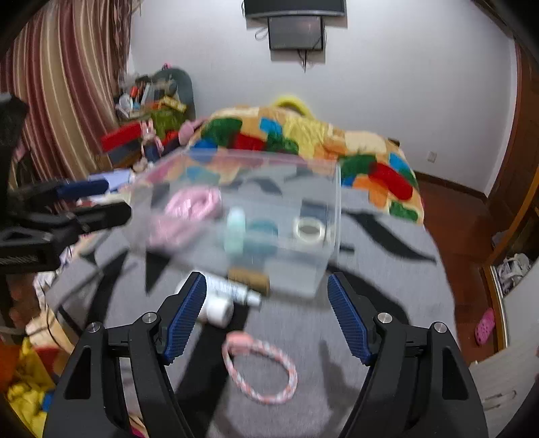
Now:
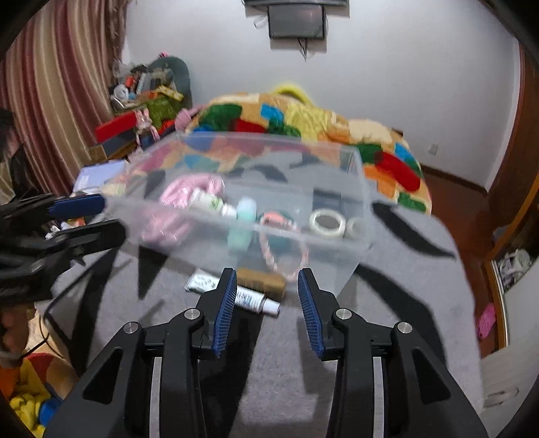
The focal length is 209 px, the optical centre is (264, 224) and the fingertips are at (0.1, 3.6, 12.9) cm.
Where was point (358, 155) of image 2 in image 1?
[339, 169]
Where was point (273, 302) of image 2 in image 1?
[255, 297]
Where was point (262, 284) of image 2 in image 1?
[249, 282]
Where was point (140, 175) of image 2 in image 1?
[146, 185]
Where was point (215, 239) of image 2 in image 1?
[213, 244]
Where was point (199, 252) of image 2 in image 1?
[199, 254]
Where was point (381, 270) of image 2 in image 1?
[358, 272]
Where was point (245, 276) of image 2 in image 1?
[234, 275]
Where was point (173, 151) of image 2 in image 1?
[177, 163]
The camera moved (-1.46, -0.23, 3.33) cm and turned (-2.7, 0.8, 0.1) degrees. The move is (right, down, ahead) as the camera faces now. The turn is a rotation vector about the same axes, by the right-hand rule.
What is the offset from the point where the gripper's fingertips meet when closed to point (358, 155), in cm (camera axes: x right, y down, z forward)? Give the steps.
In image 1: (339, 169)
Lens distortion: too large to triangulate
Depth by eye ≈ 21.1 cm
Right of the camera ≈ 10.7 cm
Down from the camera ≈ -7.9 cm
From the fingertips = (right, down, depth) - fingertips = (10.7, -7.9, 21.1) - (0.1, 3.6, 12.9) = (10.6, -11.5, 8.2) cm
Would closing now pinch that exact spot? no
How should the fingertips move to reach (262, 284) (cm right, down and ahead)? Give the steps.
In image 1: (249, 282)
Lens distortion: small
Corrected for the turn = (249, 282) rotated by (2.7, -0.8, -0.1) degrees = (246, 272)
Disparity in x = 246 - 262 = -16 px
Pixels from centre = 246 - 264 = -18 px
Depth = (focal length * move right - pixels from centre * move ahead) / disparity = (209 * (-1.46) - (-18) * 3.33) / (-16) = (-305.14 - (-59.94)) / (-16) = -245.2 / (-16) = 15.3 cm
Right of the camera ≈ -0.1 cm
Down from the camera ≈ 4.6 cm
From the fingertips = (right, down, depth) - fingertips = (-0.1, 4.6, 15.3) - (0.1, 3.6, 12.9) = (-0.2, 1.0, 2.4) cm
Would closing now pinch that exact spot? no
